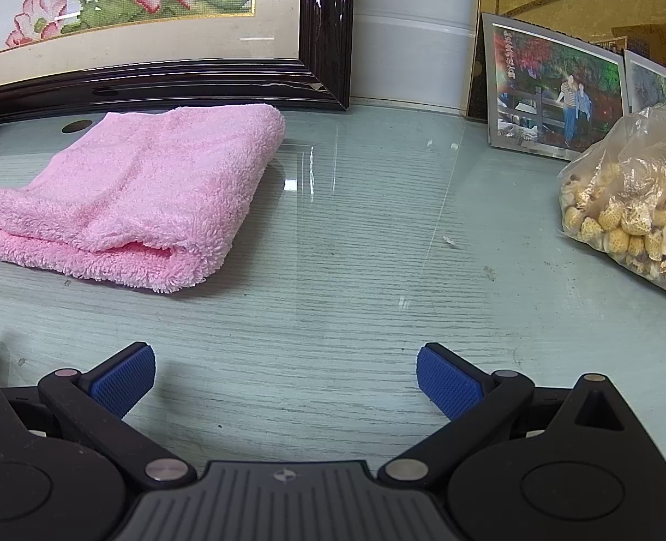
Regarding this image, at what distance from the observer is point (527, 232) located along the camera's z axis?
24.8 cm

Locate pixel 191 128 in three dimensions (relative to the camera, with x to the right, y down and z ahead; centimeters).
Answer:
(-9.5, -9.7, 25.3)

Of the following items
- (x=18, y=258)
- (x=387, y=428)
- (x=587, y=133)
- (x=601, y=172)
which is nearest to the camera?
(x=387, y=428)

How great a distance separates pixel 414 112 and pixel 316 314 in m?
0.299

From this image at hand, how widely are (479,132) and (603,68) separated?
179 millimetres

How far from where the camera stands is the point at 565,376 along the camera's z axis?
163 mm

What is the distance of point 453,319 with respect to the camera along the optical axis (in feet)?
0.615

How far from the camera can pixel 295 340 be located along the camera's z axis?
0.173 meters

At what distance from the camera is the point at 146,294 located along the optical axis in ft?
0.605

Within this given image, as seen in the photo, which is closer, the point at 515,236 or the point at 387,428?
the point at 387,428

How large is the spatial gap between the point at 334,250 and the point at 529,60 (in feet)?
0.988

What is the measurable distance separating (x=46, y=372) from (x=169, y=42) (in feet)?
1.116

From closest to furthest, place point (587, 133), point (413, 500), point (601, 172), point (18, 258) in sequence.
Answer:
1. point (413, 500)
2. point (18, 258)
3. point (601, 172)
4. point (587, 133)

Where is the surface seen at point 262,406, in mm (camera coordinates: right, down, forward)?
(-26, 52, 147)

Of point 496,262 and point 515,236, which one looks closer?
point 496,262

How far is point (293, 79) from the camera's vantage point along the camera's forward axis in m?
0.351

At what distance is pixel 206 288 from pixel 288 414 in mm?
79

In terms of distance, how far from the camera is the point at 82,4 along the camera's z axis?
30.8 centimetres

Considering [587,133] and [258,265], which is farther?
[587,133]

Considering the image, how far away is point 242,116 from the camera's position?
25.6 centimetres

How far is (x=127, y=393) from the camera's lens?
3.96 inches

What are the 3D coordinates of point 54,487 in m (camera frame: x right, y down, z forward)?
(-0.039, 0.033, 0.043)

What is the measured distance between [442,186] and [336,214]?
0.089 meters
